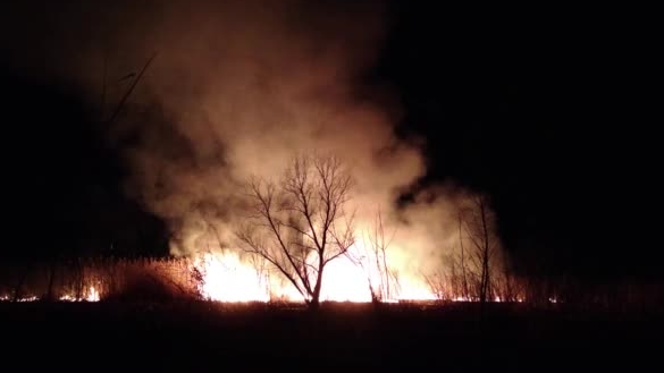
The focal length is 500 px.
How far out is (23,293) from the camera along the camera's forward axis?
13267 mm

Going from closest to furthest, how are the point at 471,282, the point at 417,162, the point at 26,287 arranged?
the point at 471,282, the point at 26,287, the point at 417,162

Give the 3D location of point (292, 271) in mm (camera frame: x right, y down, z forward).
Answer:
(-1071, 2297, 13501)

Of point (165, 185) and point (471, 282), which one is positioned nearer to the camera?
point (471, 282)

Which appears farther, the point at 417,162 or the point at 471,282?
the point at 417,162

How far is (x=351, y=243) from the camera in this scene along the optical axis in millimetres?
12851

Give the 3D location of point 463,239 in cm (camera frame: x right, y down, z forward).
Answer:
(391, 158, 1481)

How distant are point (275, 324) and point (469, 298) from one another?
15.4 feet

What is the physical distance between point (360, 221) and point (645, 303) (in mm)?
7380

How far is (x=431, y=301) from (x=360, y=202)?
4.23 metres

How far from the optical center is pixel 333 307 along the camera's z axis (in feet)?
33.8

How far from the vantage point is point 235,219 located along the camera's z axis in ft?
51.7

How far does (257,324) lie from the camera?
8049 millimetres

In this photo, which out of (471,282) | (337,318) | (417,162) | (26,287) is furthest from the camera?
(417,162)

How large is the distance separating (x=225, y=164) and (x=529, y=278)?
32.8 feet

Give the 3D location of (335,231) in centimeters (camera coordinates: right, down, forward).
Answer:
(10, 129, 1426)

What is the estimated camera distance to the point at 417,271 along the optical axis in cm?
1422

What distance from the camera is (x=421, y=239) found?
14.7 meters

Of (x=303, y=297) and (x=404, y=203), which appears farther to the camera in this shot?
(x=404, y=203)

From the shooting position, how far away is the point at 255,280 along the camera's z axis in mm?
13430

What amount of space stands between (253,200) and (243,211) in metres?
0.64

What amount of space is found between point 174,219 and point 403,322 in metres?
11.1

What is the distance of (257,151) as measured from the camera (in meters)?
15.8
